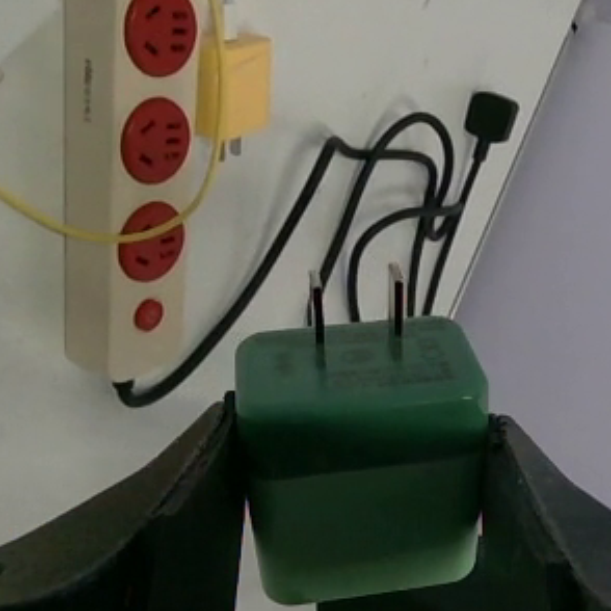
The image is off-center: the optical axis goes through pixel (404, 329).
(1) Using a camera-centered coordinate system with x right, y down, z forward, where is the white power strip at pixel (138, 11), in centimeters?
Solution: (-10.2, -12.2, 30.9)
